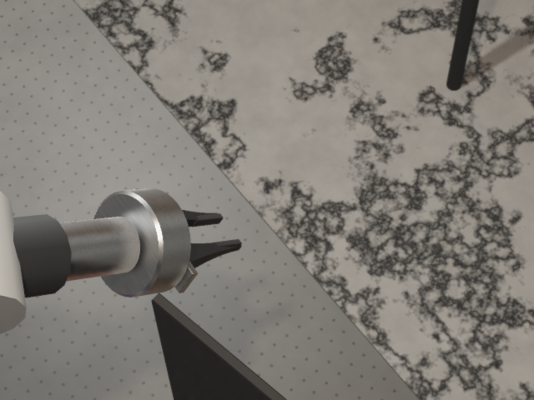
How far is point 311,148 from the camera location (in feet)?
8.071

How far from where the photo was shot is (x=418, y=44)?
8.402 feet

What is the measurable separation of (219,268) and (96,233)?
19.82 inches

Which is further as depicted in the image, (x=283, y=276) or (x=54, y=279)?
(x=283, y=276)

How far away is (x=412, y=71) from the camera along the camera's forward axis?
8.313 feet

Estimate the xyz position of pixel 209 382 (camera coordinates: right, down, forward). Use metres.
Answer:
(-0.042, 0.134, 1.003)

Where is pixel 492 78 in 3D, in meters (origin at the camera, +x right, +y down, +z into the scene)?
(0.419, -0.225, 2.524)

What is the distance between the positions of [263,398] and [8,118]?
73.6 centimetres

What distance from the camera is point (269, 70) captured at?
8.330 ft

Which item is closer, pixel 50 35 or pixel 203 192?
pixel 203 192

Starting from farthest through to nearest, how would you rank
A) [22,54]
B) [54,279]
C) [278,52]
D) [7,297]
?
[278,52] → [22,54] → [54,279] → [7,297]

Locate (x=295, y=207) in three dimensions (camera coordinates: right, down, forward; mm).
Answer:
(51, 14, 2405)

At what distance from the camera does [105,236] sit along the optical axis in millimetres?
980

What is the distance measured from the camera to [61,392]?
1.408m

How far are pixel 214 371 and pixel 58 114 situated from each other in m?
0.665

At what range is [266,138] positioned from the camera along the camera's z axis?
2.471m

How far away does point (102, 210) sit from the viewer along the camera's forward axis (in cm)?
103.2

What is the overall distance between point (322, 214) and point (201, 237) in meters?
0.925

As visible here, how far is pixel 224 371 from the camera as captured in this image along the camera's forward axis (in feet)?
3.110

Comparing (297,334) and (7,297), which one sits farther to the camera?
(297,334)

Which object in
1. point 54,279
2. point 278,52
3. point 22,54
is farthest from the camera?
point 278,52

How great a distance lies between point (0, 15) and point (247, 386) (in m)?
0.836

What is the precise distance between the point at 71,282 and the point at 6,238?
571 millimetres
